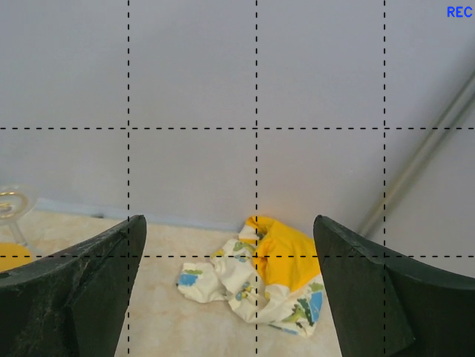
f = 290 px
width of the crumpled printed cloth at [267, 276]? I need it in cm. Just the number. 23.7
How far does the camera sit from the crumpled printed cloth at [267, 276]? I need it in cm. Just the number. 54.1
